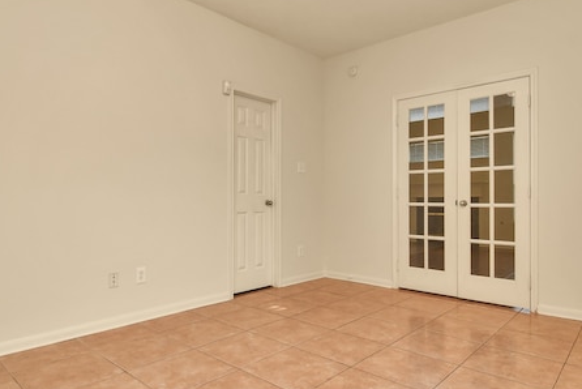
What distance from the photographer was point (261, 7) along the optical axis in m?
3.74

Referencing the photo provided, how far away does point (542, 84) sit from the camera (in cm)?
355

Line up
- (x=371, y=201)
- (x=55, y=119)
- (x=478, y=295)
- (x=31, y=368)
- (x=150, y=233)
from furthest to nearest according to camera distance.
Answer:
1. (x=371, y=201)
2. (x=478, y=295)
3. (x=150, y=233)
4. (x=55, y=119)
5. (x=31, y=368)

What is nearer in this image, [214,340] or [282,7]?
[214,340]

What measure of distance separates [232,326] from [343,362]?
1026 mm

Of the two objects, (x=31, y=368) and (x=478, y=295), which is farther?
(x=478, y=295)

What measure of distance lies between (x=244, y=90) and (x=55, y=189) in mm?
2099

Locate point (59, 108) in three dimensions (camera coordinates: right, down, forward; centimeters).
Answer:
(-167, -61, 277)

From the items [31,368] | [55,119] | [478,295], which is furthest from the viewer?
[478,295]

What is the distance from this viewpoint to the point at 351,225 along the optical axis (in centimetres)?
481

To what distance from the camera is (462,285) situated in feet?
13.0

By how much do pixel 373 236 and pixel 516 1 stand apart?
2.68 metres

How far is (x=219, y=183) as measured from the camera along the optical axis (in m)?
3.83

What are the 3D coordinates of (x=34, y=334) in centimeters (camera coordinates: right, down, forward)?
(-175, 96, 260)

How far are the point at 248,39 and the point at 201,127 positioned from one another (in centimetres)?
118

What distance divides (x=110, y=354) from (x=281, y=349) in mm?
1120

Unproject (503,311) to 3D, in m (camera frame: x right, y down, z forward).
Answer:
(1.91, 1.06, 3.58)

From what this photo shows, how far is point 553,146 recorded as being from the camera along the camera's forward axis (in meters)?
3.49

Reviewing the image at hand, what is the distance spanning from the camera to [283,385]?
6.86ft

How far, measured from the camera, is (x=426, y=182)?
4226mm

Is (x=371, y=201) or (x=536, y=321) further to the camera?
(x=371, y=201)

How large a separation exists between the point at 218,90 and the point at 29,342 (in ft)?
8.56

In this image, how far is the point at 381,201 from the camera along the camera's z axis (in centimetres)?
455
